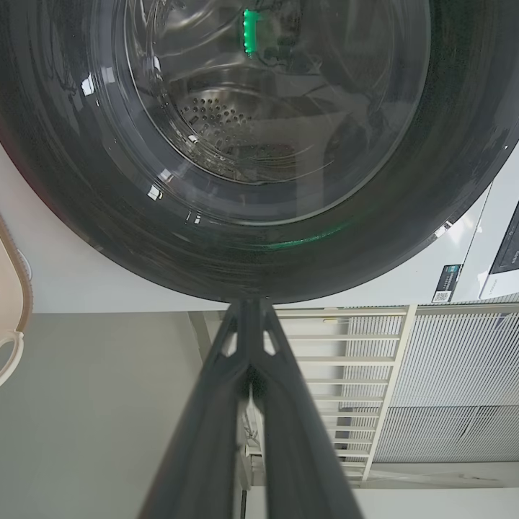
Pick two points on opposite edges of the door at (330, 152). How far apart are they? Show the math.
Physical span ≈ 46.7 cm
Opposite edges: (7, 152), (510, 152)
Apparent span = 510 - 7 = 503 px
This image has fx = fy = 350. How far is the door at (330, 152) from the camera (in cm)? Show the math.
Depth = focal length × physical span / apparent span = 350 × 46.7 / 503 = 32.5 cm
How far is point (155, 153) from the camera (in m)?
0.388
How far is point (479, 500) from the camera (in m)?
2.169
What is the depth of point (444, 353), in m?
1.804
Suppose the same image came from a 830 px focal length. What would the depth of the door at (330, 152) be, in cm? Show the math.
Depth = focal length × physical span / apparent span = 830 × 46.7 / 503 = 77.1 cm
